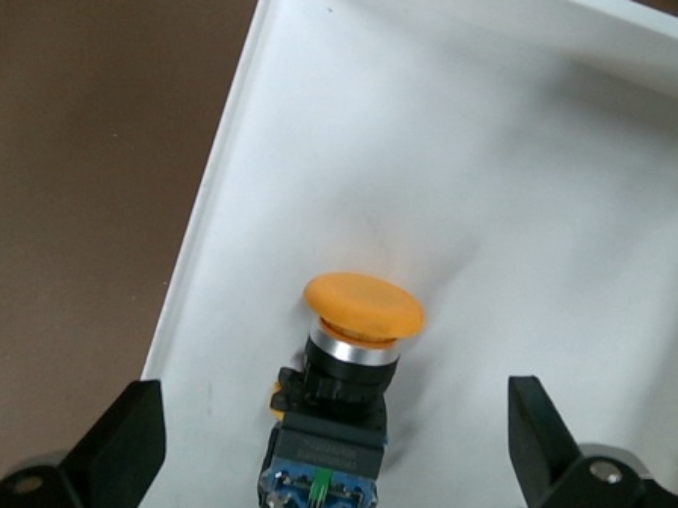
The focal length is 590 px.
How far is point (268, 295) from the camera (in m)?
0.20
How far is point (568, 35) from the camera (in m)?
0.17
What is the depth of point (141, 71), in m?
0.40
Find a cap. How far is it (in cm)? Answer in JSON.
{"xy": [363, 309], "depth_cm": 16.8}
